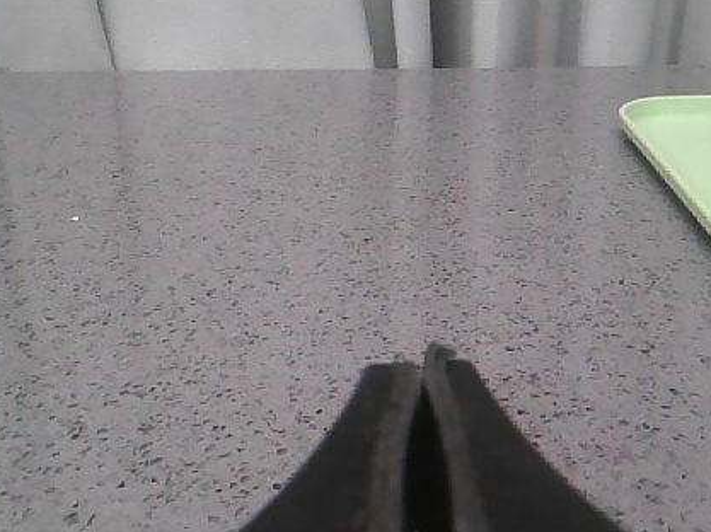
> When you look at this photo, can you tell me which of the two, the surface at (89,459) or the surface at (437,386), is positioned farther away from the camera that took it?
surface at (89,459)
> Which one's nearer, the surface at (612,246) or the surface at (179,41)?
surface at (612,246)
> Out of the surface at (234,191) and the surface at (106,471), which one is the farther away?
surface at (234,191)
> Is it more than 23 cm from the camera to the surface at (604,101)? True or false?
true
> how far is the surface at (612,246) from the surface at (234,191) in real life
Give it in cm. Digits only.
18.5
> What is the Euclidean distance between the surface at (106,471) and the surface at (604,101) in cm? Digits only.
40.8
